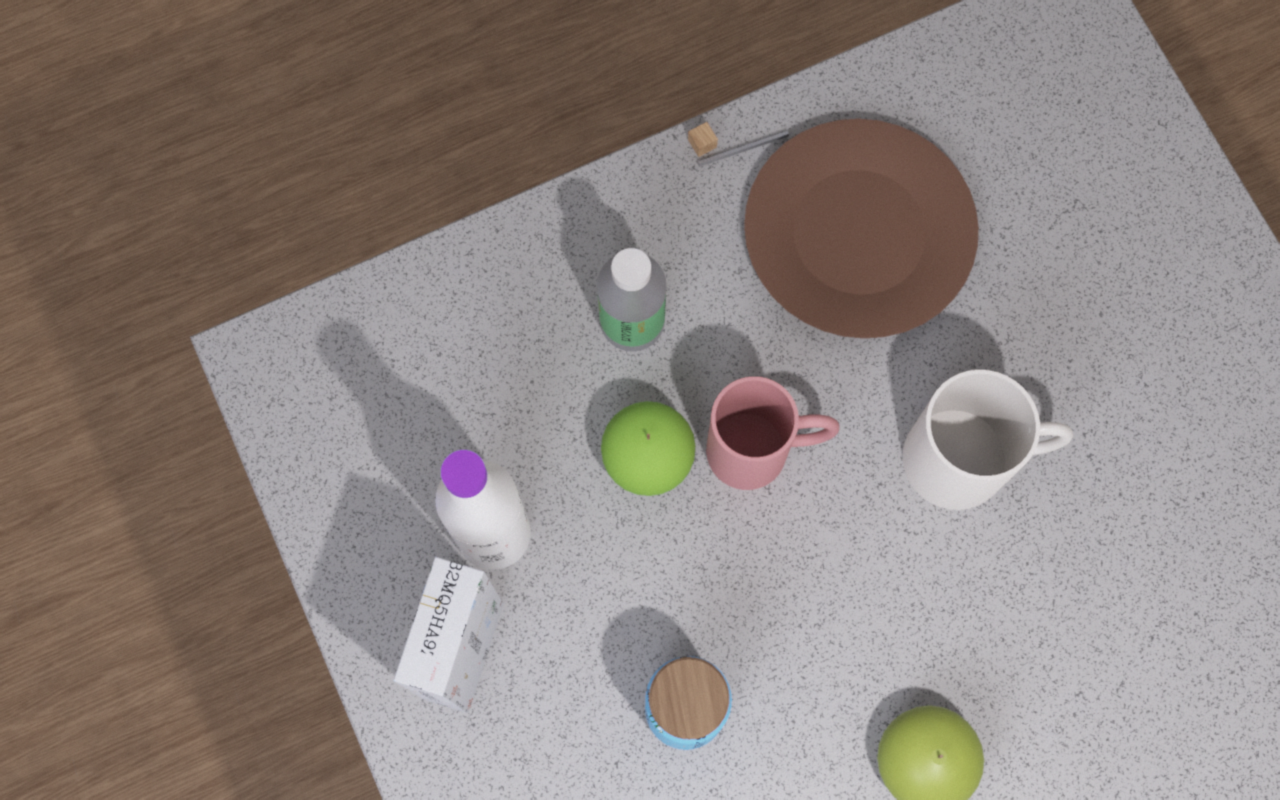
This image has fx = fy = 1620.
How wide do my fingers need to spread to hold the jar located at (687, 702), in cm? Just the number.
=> 6.2
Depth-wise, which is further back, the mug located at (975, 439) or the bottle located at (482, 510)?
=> mug
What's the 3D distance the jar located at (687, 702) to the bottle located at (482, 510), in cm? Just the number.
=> 20.3
